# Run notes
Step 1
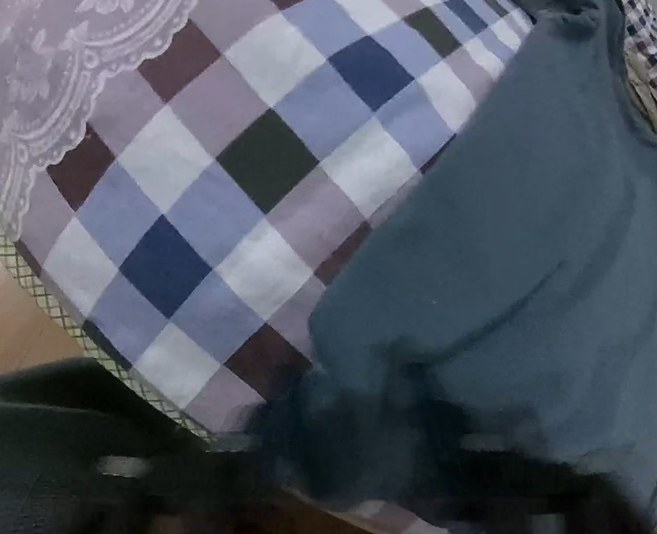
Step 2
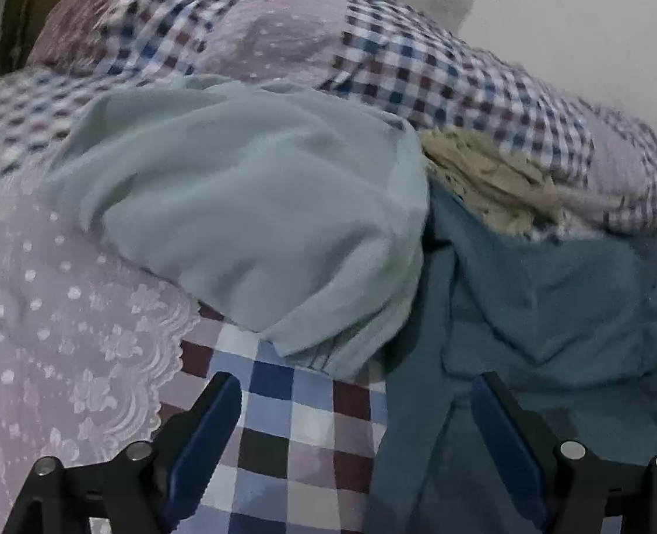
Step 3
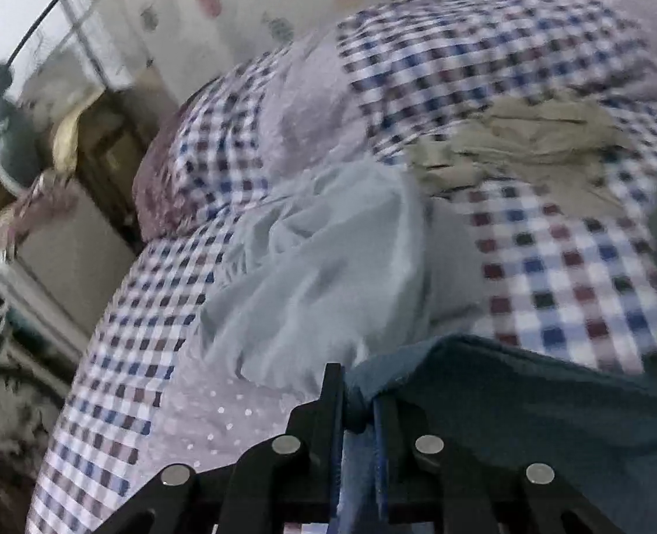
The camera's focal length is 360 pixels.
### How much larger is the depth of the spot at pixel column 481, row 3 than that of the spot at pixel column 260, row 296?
21.9 cm.

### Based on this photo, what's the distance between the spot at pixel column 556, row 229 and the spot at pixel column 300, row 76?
56.9 cm.

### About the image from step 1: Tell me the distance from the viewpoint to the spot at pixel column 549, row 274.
14.1 cm.

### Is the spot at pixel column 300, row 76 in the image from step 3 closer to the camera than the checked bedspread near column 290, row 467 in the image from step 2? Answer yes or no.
No.

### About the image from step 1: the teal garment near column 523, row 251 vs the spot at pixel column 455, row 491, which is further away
The teal garment near column 523, row 251.

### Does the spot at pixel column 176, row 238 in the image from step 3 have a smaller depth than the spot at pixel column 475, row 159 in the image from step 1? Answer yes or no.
No.

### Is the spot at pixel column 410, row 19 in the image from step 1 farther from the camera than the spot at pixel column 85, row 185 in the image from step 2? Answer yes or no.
No.

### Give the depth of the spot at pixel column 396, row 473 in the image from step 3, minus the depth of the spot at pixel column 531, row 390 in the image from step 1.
-5.9 cm.

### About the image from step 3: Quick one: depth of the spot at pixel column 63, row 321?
89.3 cm.

